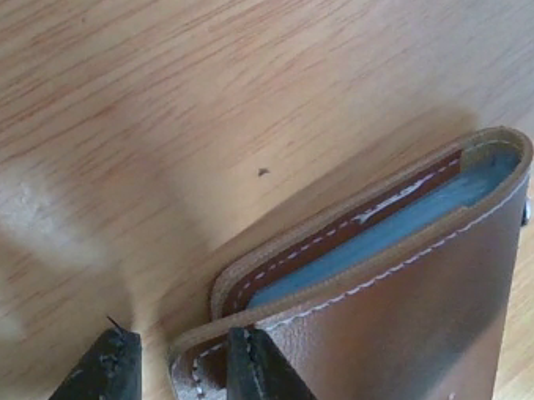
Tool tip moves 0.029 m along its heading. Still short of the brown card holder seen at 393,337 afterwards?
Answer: no
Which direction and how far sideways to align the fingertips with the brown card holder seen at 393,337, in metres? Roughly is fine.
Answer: right 0.04 m
